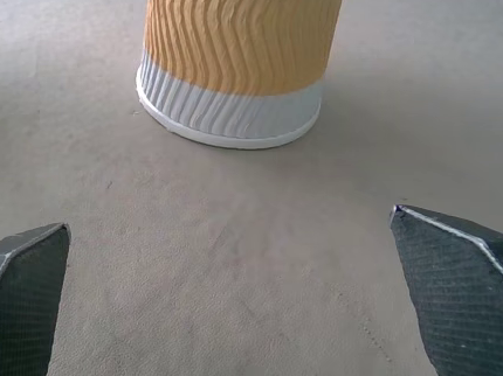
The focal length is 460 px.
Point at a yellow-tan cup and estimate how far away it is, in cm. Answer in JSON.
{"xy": [245, 0], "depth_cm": 13.9}
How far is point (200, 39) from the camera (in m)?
0.152
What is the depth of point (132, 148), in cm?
17.1
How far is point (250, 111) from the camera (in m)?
0.165
